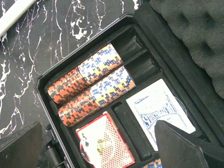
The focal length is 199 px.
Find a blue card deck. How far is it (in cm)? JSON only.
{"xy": [156, 110], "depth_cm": 30.0}
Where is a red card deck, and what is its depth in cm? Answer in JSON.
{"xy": [106, 144], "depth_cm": 31.9}
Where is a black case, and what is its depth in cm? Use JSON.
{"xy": [44, 84], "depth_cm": 35.6}
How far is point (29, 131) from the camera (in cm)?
12.2
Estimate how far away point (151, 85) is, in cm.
30.8
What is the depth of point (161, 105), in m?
0.30
